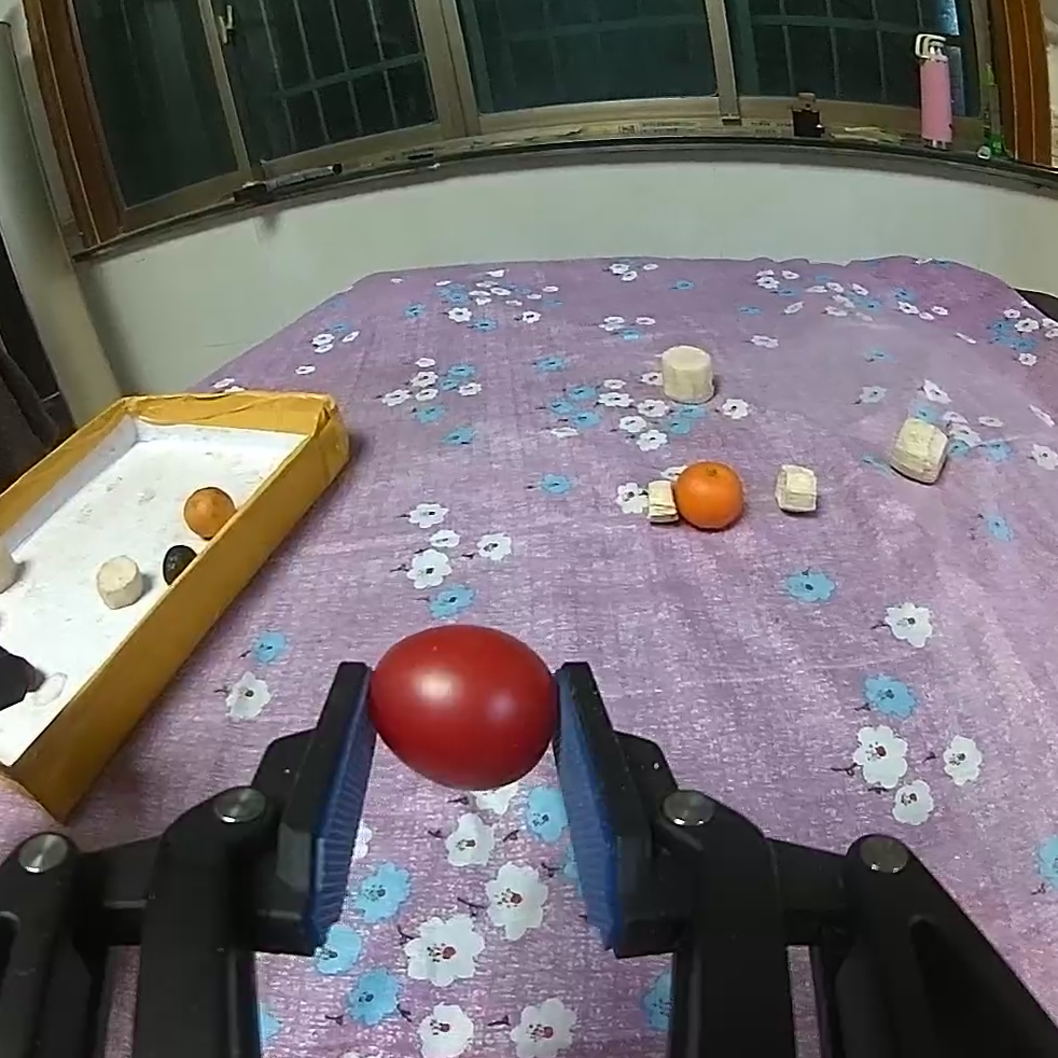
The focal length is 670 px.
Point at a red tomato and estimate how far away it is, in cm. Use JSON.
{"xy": [463, 702], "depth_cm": 9.7}
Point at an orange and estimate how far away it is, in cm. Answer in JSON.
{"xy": [709, 489], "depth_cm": 29.8}
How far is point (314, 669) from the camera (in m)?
0.284
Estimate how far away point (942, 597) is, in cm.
23.8
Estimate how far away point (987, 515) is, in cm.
26.4
